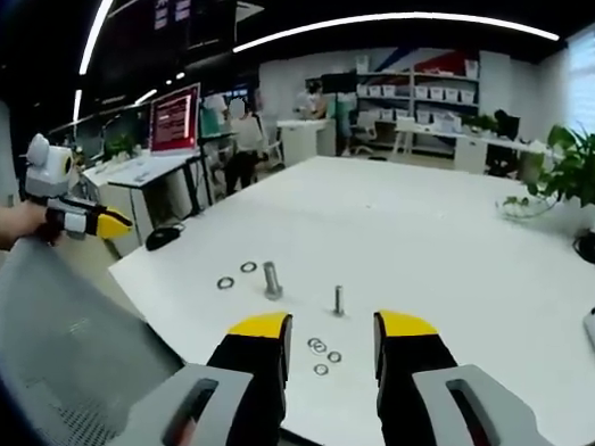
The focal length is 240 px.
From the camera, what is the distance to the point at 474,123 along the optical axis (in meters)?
2.434

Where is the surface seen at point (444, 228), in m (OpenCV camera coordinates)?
(0.373, 0.018, 0.536)

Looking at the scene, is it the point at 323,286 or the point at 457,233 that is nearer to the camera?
the point at 323,286

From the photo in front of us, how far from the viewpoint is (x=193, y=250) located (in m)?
0.551

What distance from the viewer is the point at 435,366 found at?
0.193ft

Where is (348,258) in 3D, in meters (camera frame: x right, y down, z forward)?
(0.103, 0.073, 0.478)

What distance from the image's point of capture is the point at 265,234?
59.9 centimetres

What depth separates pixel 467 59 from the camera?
10.923ft

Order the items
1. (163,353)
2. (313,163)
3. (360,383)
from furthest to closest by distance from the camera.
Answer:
(313,163) > (163,353) > (360,383)

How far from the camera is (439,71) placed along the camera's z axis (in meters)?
3.833

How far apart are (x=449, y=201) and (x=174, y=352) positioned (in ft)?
2.703

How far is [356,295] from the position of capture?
38.4 centimetres

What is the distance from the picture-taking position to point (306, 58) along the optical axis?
5.301m

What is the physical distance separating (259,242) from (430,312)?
394 millimetres

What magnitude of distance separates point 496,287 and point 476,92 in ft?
17.850

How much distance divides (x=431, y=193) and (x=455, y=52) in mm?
5374

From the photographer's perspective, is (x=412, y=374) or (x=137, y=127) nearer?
(x=412, y=374)

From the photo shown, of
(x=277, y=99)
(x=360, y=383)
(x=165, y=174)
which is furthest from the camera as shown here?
(x=277, y=99)

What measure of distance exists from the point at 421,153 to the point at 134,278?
211.80 inches

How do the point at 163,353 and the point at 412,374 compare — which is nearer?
the point at 412,374

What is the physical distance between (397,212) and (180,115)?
31.98 inches

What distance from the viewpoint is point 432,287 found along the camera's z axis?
36.8cm

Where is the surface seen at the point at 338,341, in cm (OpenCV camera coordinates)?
(5.4, 16.7, 30.5)
